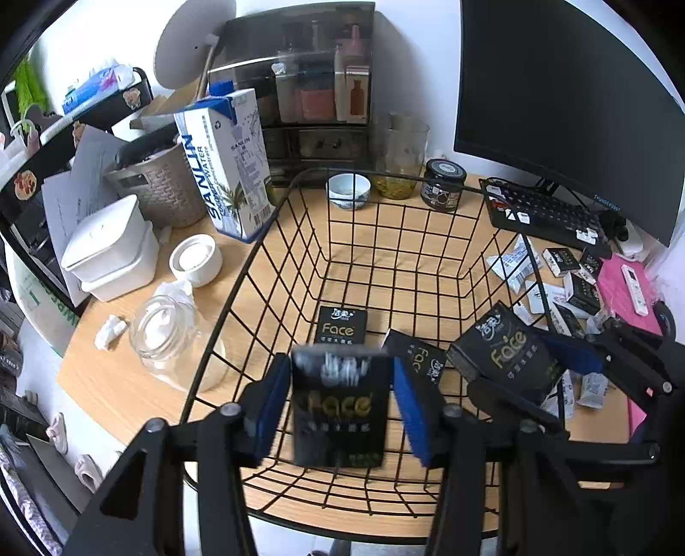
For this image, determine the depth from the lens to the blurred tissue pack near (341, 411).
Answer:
Looks like 105 mm.
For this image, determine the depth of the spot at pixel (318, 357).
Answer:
Looks like 110 mm.
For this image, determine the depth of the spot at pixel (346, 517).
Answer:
Looks like 162 mm.
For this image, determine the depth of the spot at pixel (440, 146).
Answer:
Looks like 440 mm.
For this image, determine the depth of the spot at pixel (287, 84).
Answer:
Looks like 275 mm.
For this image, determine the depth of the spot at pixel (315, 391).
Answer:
Looks like 107 mm.
